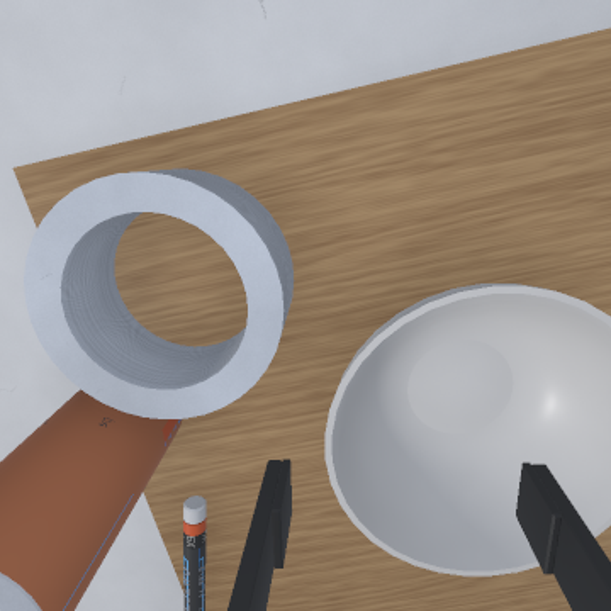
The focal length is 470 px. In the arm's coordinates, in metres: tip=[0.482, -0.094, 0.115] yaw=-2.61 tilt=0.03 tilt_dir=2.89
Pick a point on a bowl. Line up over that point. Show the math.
Bowl: pixel (484, 418)
Spot straight below the gripper: (375, 346)
Error right in the picture ≈ 0.063 m
Error up in the picture ≈ -0.053 m
Picture right, in the arm's axes = (cos(yaw), sin(yaw)) = (cos(-2.61), sin(-2.61)) = (-0.862, -0.507)
Picture up, in the arm's axes = (-sin(yaw), cos(yaw)) = (0.507, -0.862)
Move = error right × picture right + error up × picture up = 0.063 × (-0.862, -0.507) + (-0.053) × (0.507, -0.862) = (-0.081, 0.014) m
New position = tip + move = (0.482, -0.094) + (-0.081, 0.014) = (0.401, -0.080) m
Length of the move = √((-0.081)² + 0.014²) = 0.082 m
Lined up to begin with (within 0.02 m)? 0.082 ≥ 0.02, so no
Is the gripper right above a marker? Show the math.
Marker: pixel (194, 554)
Spot straight below the gripper: (375, 346)
Error right in the picture ≈ -0.101 m
Error up in the picture ≈ -0.139 m
Picture right, in the arm's axes = (cos(yaw), sin(yaw)) = (cos(-2.61), sin(-2.61)) = (-0.862, -0.507)
Picture up, in the arm's axes = (-sin(yaw), cos(yaw)) = (0.507, -0.862)
Move = error right × picture right + error up × picture up = -0.101 × (-0.862, -0.507) + (-0.139) × (0.507, -0.862) = (0.017, 0.171) m
New position = tip + move = (0.482, -0.094) + (0.017, 0.171) = (0.499, 0.077) m
Length of the move = √(0.017² + 0.171²) = 0.172 m
Lined up (within 0.02 m)? 0.172 ≥ 0.02, so no
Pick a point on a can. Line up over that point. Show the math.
Can: pixel (33, 518)
Spot straight below the gripper: (375, 346)
Error right in the picture ≈ -0.113 m
Error up in the picture ≈ -0.024 m
Picture right, in the arm's axes = (cos(yaw), sin(yaw)) = (cos(-2.61), sin(-2.61)) = (-0.862, -0.507)
Picture up, in the arm's axes = (-sin(yaw), cos(yaw)) = (0.507, -0.862)
Move = error right × picture right + error up × picture up = -0.113 × (-0.862, -0.507) + (-0.024) × (0.507, -0.862) = (0.085, 0.078) m
New position = tip + move = (0.482, -0.094) + (0.085, 0.078) = (0.567, -0.016) m
Length of the move = √(0.085² + 0.078²) = 0.115 m
Lined up to begin with (within 0.02 m)? 0.115 ≥ 0.02, so no
